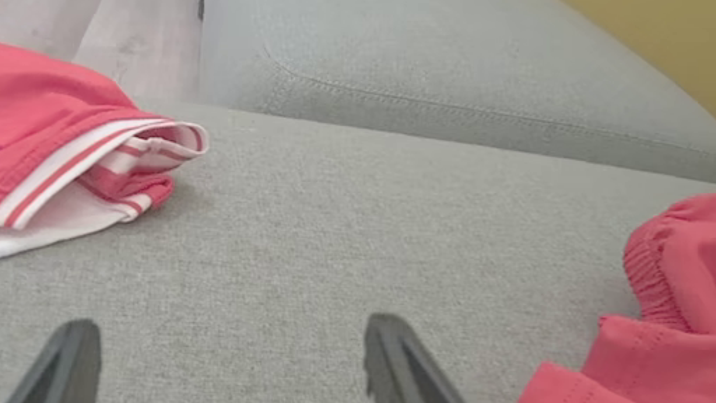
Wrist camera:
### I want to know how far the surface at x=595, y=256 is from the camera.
The surface at x=595, y=256 appears at a camera distance of 377mm.

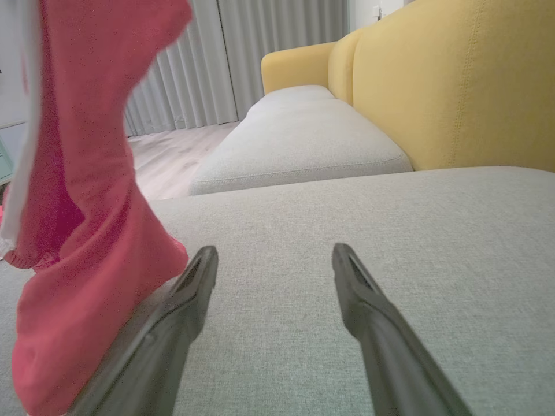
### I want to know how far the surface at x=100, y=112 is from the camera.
The surface at x=100, y=112 appears at a camera distance of 170mm.

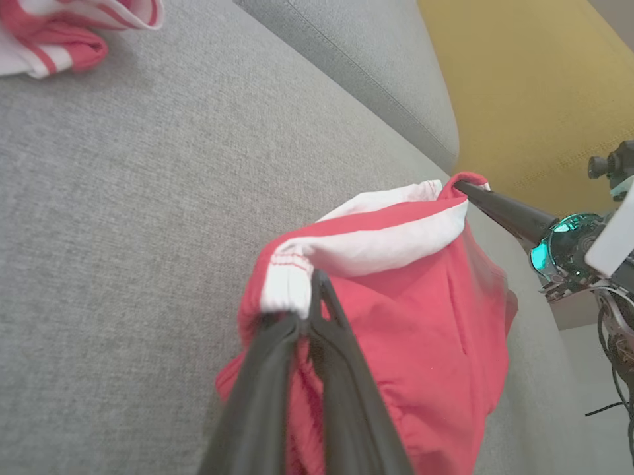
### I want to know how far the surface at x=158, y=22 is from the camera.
The surface at x=158, y=22 appears at a camera distance of 139mm.

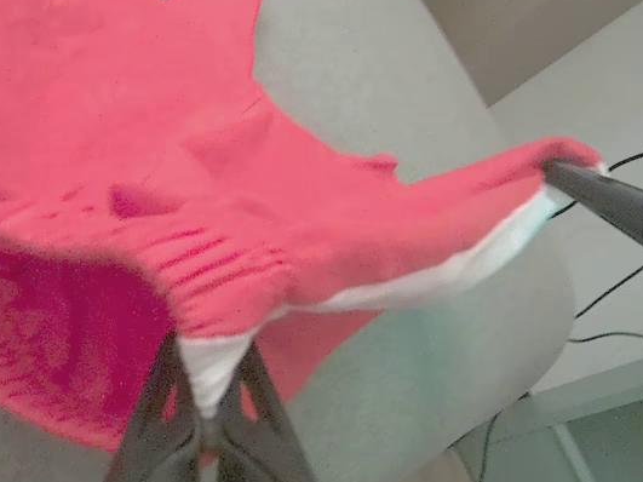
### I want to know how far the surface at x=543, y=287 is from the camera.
The surface at x=543, y=287 appears at a camera distance of 626mm.

